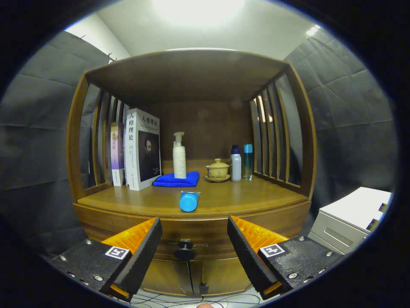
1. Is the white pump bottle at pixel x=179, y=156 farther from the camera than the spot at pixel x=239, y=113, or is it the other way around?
spot at pixel x=239, y=113
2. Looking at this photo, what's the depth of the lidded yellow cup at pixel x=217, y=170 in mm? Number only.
450
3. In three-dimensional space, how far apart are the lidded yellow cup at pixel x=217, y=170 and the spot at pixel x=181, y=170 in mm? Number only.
123
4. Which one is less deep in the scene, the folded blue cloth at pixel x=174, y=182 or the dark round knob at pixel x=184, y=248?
dark round knob
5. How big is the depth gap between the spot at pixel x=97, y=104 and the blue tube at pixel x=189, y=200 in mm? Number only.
71
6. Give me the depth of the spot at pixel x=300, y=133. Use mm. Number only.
292
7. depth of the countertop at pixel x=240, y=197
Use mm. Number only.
305
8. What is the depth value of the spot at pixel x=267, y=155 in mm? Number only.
472
